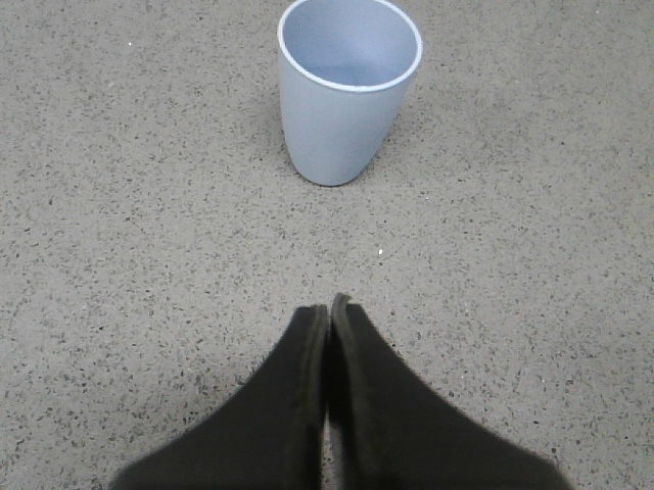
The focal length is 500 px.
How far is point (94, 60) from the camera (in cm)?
37.6
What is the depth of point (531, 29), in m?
0.459
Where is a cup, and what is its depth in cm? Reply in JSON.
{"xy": [351, 53], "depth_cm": 31.8}
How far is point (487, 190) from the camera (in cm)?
35.9
